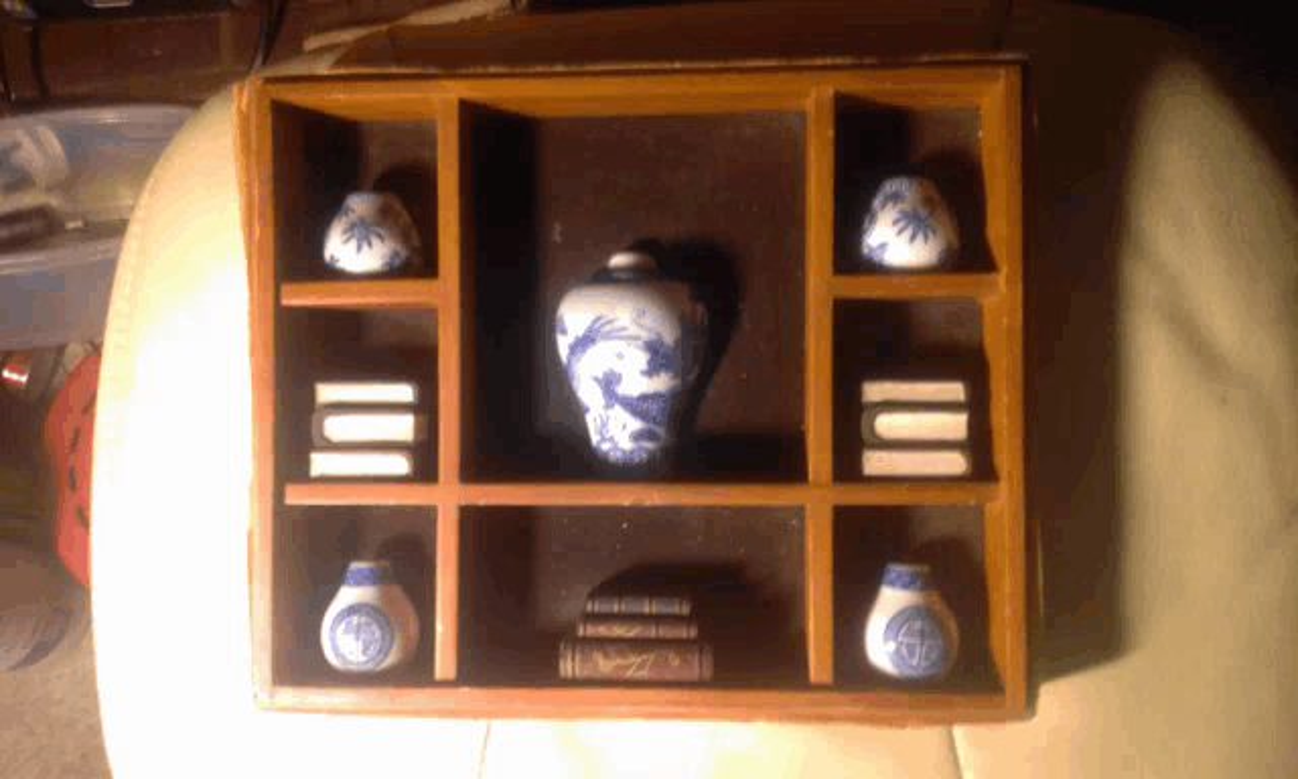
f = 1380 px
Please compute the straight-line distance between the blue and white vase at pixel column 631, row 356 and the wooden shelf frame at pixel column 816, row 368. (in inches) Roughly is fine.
roughly 2 in
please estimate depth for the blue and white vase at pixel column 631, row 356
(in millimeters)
I'd estimate 445 mm.
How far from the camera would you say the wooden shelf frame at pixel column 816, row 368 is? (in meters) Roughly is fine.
I'd say 0.44 m.
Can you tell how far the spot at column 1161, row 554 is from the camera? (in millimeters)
It's 479 mm away.
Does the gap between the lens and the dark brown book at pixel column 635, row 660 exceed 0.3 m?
Yep.
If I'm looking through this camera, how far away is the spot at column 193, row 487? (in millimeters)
I'd estimate 514 mm.
